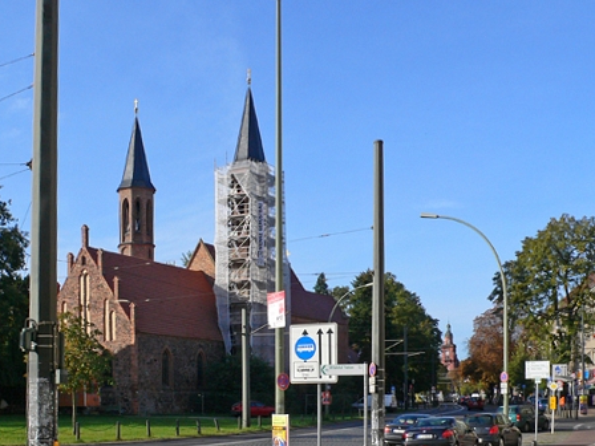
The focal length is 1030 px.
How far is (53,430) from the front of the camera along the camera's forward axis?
15.0 metres

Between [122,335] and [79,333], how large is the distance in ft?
63.6

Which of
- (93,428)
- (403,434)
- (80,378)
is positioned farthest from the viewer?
(80,378)

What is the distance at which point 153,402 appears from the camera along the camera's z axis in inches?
3112

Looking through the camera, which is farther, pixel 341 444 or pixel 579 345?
pixel 579 345

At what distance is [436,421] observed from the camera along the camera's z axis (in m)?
30.4

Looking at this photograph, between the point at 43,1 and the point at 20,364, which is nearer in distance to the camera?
the point at 43,1

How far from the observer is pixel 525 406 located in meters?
52.0

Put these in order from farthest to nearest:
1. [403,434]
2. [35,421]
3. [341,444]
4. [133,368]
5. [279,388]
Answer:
[133,368] > [341,444] > [403,434] > [279,388] > [35,421]

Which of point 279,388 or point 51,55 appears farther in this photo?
point 279,388

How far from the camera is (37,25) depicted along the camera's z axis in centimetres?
1588

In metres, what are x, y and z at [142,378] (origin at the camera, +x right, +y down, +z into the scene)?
(-11.70, 11.80, 77.97)

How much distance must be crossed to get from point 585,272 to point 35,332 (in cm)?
6258

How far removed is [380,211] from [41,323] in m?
13.0

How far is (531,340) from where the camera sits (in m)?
77.2

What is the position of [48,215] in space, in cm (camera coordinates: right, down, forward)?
(-375, -11, 1544)

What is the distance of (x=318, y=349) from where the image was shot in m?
20.4

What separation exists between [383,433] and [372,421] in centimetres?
48

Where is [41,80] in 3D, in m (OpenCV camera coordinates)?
(-3.93, -2.20, 15.71)

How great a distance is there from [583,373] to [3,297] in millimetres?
38323

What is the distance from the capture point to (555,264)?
72719 millimetres

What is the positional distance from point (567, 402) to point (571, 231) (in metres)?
11.8

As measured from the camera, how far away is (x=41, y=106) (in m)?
15.6
